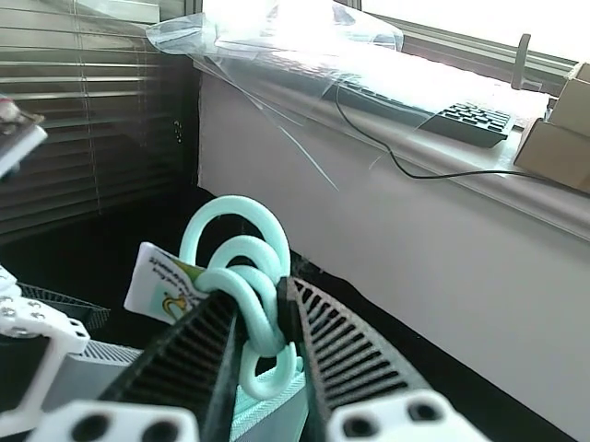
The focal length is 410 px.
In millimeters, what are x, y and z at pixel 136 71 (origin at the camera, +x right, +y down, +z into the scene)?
(-270, -240, 668)

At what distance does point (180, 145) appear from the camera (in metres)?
0.78

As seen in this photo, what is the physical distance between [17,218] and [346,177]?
49.7cm

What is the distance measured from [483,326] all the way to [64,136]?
25.45 inches

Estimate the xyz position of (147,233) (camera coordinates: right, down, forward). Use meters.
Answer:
(-0.259, 0.020, 0.685)

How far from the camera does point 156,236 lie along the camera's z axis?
2.240 feet

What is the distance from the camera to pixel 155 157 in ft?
2.50

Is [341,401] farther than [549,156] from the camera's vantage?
No

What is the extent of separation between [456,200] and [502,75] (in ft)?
1.24

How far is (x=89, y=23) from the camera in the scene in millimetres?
588

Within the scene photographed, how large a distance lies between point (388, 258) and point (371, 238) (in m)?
0.04

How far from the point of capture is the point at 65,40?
1.887ft

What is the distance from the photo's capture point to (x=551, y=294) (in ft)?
1.43

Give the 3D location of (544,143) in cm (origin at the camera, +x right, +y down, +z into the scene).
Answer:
(22.1, -7.2, 38.6)

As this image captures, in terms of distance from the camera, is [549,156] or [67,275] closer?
[549,156]

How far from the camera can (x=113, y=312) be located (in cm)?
53.5

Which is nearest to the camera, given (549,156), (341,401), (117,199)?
(341,401)

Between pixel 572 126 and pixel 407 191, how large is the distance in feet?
0.61

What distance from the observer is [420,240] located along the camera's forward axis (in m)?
0.52

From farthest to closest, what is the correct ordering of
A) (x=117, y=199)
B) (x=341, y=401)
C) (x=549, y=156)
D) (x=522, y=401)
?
(x=117, y=199), (x=522, y=401), (x=549, y=156), (x=341, y=401)

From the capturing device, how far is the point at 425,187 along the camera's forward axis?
1.594ft

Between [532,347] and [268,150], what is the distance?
1.452ft

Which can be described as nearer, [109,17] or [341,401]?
[341,401]
